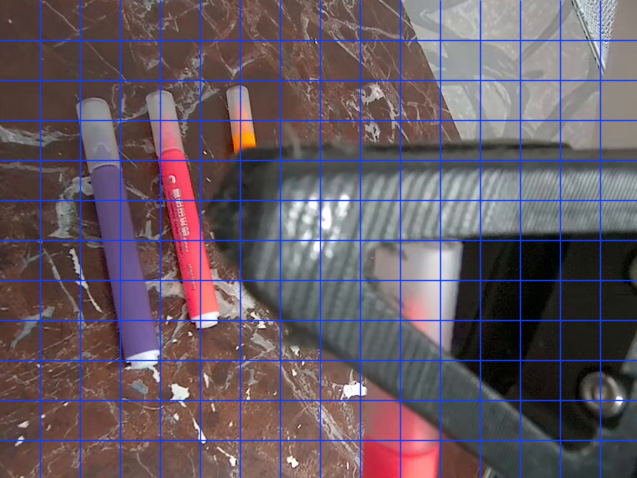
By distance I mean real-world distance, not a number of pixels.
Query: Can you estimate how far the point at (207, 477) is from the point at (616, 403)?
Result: 9 in
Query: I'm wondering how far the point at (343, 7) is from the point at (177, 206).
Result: 14 in
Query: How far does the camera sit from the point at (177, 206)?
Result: 11 in
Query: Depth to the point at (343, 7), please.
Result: 20 in
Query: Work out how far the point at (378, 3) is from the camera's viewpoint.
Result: 23 in
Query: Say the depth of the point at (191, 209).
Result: 11 in
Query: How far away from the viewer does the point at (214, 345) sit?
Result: 11 in
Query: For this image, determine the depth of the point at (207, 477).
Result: 9 in
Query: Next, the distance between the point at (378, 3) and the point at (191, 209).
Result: 17 in
